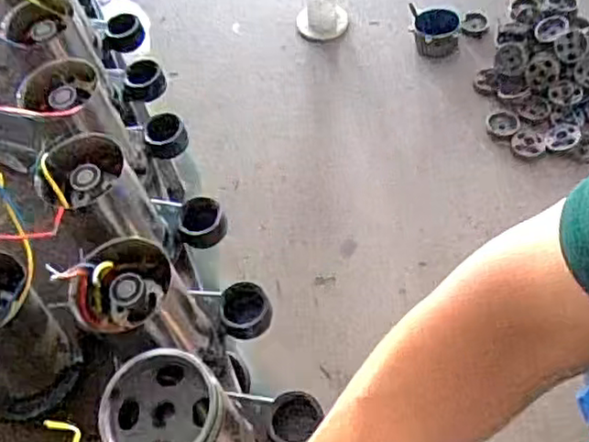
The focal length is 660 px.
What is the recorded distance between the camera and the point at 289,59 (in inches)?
78.16

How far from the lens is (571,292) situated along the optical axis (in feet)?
1.213

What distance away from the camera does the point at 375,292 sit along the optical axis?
1.572 metres

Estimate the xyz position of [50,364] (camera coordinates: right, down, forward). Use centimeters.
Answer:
(-24.5, 14.4, 65.6)

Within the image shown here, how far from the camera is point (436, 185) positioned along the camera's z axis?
1716 mm

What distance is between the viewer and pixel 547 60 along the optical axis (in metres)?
1.848

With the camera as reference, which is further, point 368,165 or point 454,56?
point 454,56

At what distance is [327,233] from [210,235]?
0.932m

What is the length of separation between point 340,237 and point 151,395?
3.903 feet

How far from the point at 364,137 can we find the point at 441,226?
1.129 ft

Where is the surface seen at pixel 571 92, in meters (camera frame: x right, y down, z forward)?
(0.760, -0.354, 1.813)

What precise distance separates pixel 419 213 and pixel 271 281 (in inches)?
16.36

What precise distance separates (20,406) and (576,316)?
0.534 meters

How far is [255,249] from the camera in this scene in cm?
164.6

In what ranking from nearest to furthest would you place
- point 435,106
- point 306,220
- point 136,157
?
point 136,157 → point 306,220 → point 435,106

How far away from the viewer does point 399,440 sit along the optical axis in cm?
42.5

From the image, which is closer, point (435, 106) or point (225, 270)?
point (225, 270)

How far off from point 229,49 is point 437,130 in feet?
2.223

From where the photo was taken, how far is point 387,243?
164.5cm

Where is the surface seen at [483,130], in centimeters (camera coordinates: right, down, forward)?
(51.9, -24.8, 181.3)

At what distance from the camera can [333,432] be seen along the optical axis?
1.486 feet

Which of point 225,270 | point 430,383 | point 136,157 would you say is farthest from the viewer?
point 225,270

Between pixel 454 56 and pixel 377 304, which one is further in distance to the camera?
pixel 454 56
